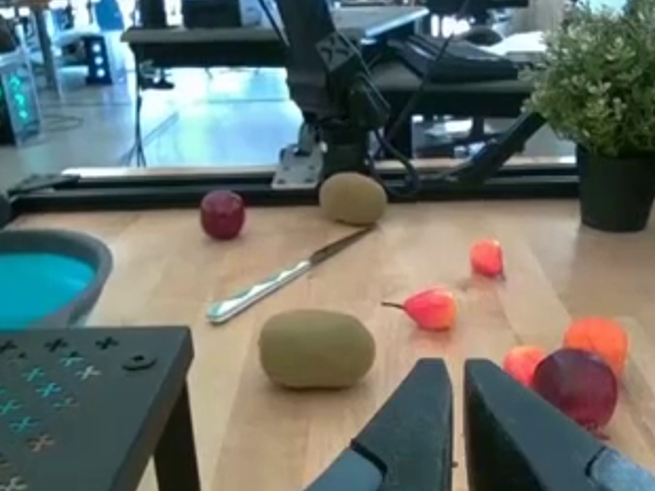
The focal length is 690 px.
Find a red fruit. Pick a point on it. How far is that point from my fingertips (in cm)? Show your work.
Where the fingertips would meet: at (451, 383), depth ≈ 11.0 cm
Red fruit: at (573, 375), depth ≈ 36.2 cm
Ahead = object depth − fingertip depth = 36.2 − 11.0 = 25.2 cm
Right of the fingertips ≈ 8.8 cm
Down from the fingertips ≈ 4.0 cm
Distance = √(ahead² + right² + down²) = √(25.2² + 8.8² + 4.0²) = 27.0 cm
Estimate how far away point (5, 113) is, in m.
4.292
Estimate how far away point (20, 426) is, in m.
0.173
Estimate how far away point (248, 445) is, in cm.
37.5
